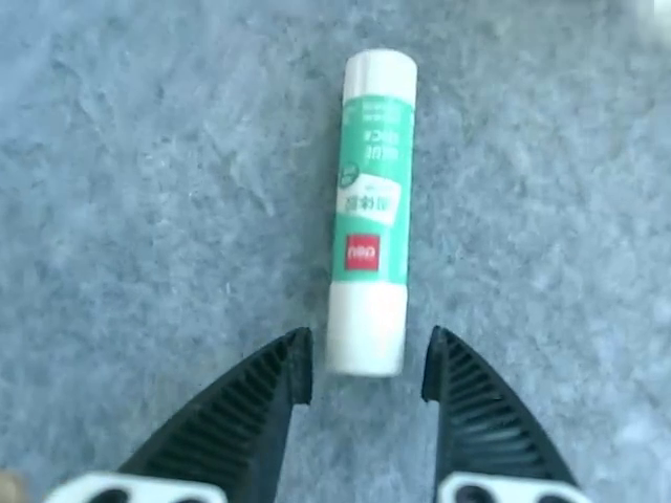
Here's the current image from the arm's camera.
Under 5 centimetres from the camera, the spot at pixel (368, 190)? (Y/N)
N
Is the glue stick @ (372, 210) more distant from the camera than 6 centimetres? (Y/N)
Y
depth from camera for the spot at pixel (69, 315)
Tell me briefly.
13.6 centimetres.
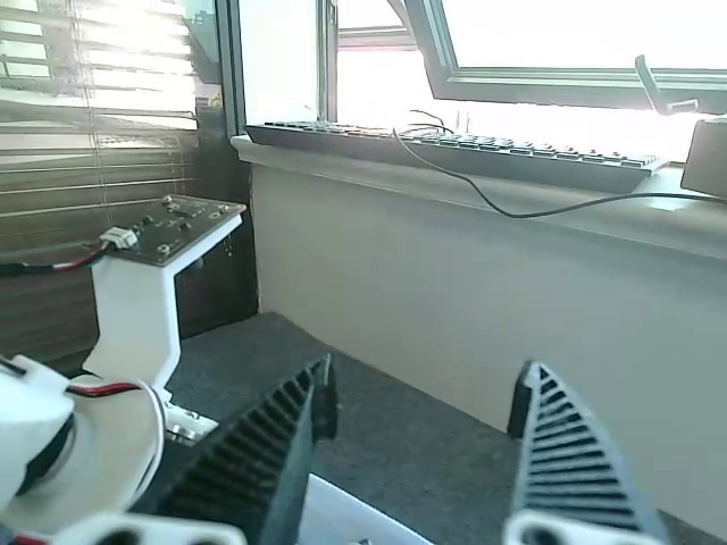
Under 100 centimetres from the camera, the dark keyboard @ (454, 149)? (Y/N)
Y
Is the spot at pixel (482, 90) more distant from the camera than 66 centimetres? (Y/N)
Y
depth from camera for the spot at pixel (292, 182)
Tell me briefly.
65.0 centimetres.
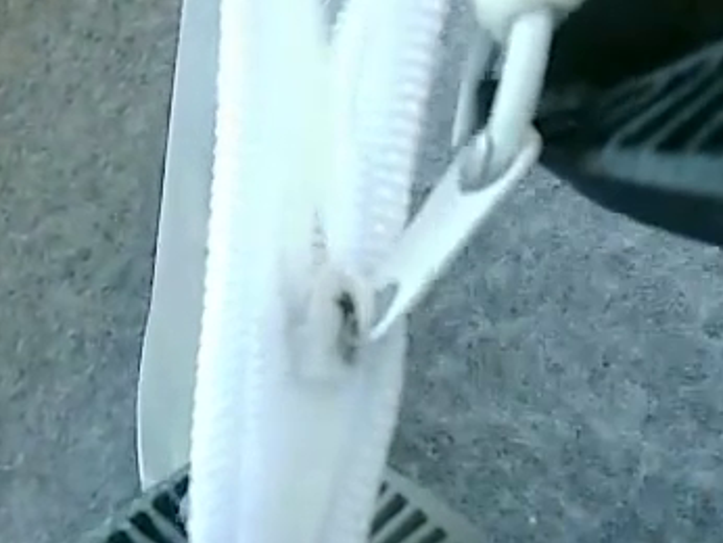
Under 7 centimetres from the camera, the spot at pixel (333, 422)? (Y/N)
N
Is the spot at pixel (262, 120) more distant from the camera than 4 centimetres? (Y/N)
Y
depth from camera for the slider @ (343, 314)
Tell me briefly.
9.6 centimetres.
